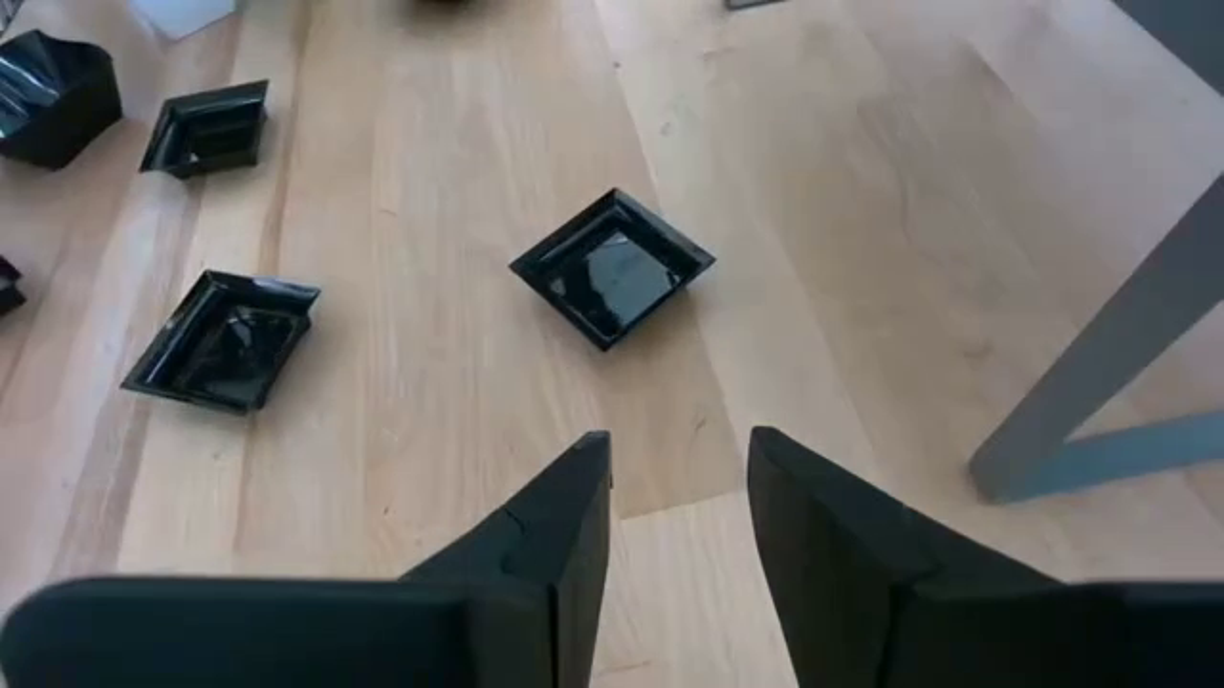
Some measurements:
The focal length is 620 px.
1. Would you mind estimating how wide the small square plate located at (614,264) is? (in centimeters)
About 6.0 centimeters
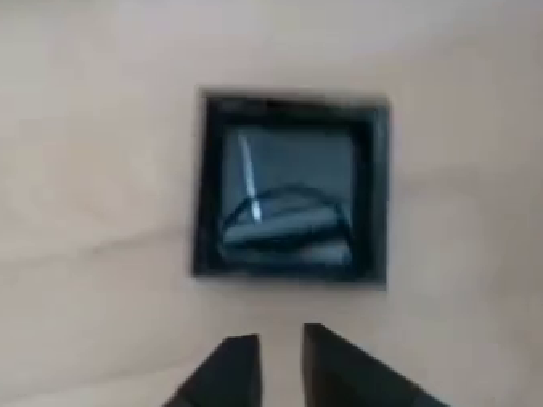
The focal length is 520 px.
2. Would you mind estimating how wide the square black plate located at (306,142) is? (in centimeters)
About 6.4 centimeters
